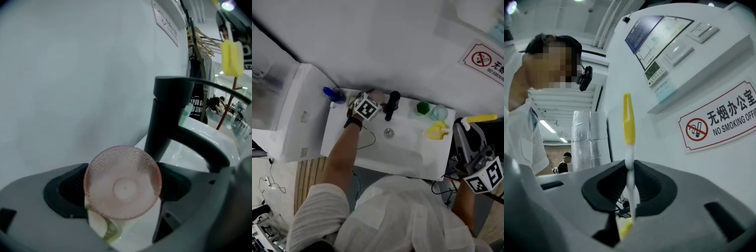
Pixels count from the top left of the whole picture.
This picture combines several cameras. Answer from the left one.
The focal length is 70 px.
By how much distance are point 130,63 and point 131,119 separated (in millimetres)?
130

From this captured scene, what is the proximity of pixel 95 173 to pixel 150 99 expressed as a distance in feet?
0.76

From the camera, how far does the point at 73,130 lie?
0.10 m

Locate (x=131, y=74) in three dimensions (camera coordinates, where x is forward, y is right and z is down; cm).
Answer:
(13.9, 1.3, -10.9)

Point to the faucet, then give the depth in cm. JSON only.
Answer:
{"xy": [173, 122], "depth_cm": 8.3}

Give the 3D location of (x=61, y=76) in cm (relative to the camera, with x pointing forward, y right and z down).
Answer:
(6.4, -8.1, -6.4)

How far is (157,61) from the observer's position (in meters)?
0.18

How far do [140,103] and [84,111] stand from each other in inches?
5.64

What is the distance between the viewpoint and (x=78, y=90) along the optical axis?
0.09 metres

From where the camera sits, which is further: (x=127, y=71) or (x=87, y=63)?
(x=127, y=71)

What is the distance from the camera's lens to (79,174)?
67 millimetres

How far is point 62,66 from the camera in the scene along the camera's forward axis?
5.9cm

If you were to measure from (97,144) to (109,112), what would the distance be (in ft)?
0.24

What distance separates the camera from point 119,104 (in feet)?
0.50

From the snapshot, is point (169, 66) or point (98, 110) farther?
point (169, 66)

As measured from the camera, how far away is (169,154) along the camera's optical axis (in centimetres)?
24.5

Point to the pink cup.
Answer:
[123, 182]

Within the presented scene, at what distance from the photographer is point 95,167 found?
3.38 inches

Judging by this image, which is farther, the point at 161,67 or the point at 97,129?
the point at 161,67
